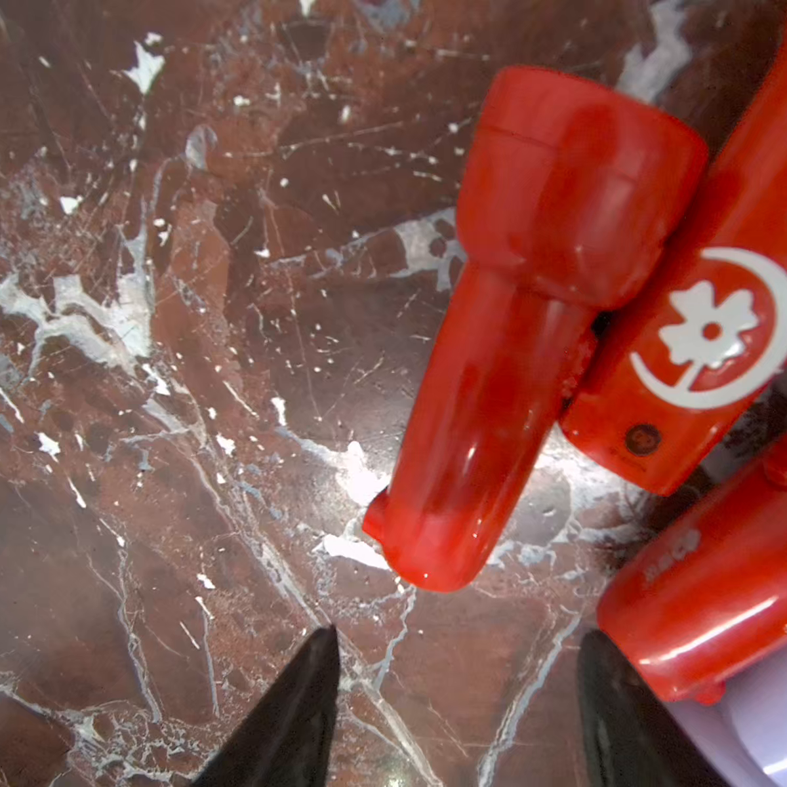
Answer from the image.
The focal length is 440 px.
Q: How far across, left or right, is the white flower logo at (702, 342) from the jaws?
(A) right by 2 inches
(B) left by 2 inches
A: (A) right by 2 inches
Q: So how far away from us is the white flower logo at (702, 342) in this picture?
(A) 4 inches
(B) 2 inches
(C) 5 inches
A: (A) 4 inches
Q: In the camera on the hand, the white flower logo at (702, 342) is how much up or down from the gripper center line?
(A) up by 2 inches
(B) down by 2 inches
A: (A) up by 2 inches
